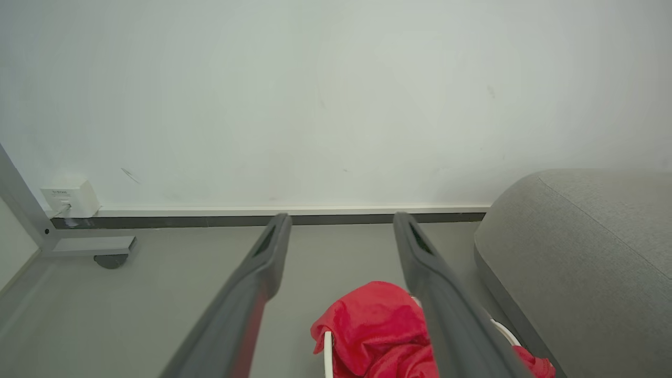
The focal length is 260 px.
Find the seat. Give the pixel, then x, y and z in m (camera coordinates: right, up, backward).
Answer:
[577,251], at (0.410, -0.088, -0.415)

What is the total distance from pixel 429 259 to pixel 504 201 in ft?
2.006

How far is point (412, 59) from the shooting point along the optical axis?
573mm

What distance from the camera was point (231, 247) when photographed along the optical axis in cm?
71.2

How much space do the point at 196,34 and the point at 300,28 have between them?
0.204 meters

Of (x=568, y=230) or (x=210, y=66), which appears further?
(x=210, y=66)

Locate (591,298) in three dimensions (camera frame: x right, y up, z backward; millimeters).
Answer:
(408, -157, -384)

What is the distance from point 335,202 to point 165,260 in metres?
0.485

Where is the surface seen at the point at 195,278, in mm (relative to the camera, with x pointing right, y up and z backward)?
(-343, -192, -618)

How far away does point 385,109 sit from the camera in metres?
0.635

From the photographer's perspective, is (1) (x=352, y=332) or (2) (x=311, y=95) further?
(2) (x=311, y=95)

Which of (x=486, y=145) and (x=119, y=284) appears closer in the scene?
(x=119, y=284)

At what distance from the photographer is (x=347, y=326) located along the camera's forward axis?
41.6 cm

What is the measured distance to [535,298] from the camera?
479 mm

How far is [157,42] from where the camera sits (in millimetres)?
484

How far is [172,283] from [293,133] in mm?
464

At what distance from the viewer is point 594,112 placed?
720 mm

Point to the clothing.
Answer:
[373,325]

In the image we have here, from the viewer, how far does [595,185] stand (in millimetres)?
464
